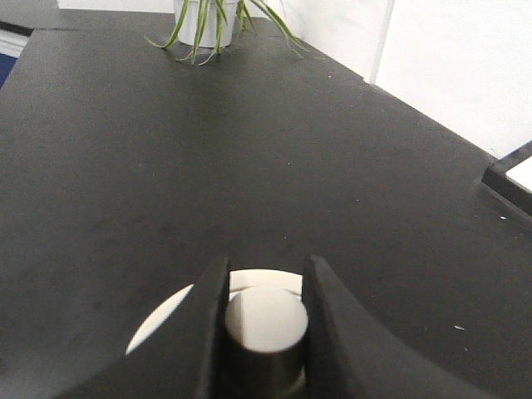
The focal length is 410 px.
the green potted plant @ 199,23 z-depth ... 889mm
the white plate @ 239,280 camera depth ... 146mm
